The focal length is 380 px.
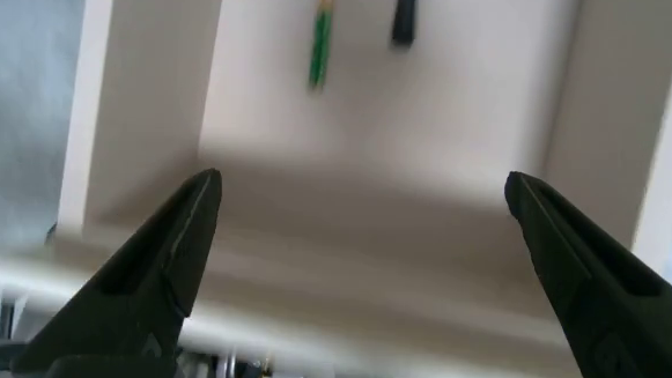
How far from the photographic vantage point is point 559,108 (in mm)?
352

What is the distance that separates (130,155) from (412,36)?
0.266 meters

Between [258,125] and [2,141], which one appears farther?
[2,141]

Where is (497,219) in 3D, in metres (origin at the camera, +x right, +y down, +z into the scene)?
(0.157, 0.029, 0.366)

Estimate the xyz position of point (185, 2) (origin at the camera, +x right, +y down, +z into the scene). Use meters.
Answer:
(-0.123, -0.153, 0.311)

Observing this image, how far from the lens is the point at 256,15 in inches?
14.53

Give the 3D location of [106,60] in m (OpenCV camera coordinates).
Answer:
(-0.146, -0.082, 0.241)

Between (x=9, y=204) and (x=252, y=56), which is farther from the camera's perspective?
(x=9, y=204)

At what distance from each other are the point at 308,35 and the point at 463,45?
15.0 cm

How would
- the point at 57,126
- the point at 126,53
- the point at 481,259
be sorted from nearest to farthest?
the point at 126,53 < the point at 481,259 < the point at 57,126

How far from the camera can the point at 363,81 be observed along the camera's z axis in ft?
1.220

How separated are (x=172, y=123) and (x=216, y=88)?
68 mm

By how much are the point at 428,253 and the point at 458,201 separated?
2.33 inches

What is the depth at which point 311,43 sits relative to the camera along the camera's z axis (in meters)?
0.371

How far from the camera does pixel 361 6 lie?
36.7 cm

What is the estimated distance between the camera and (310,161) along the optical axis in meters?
0.378

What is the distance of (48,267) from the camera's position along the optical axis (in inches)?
8.84

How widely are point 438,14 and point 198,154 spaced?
273 millimetres

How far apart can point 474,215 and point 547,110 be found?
0.120m

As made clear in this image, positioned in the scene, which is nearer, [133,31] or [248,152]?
[133,31]

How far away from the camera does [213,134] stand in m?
0.381

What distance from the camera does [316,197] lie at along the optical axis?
378mm

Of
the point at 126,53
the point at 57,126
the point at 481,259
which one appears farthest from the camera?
the point at 57,126
